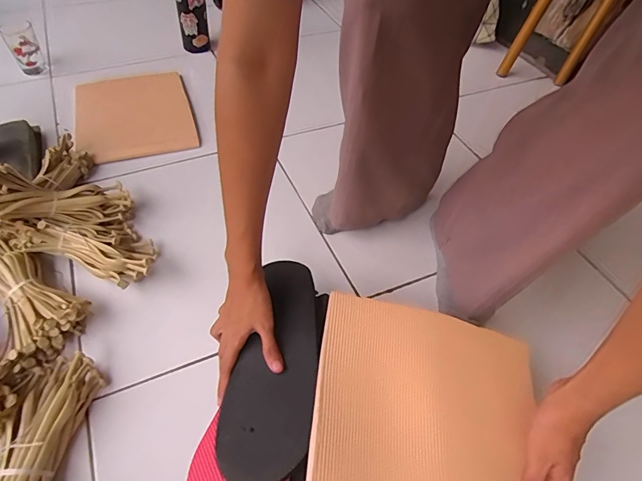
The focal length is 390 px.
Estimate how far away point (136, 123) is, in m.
0.839
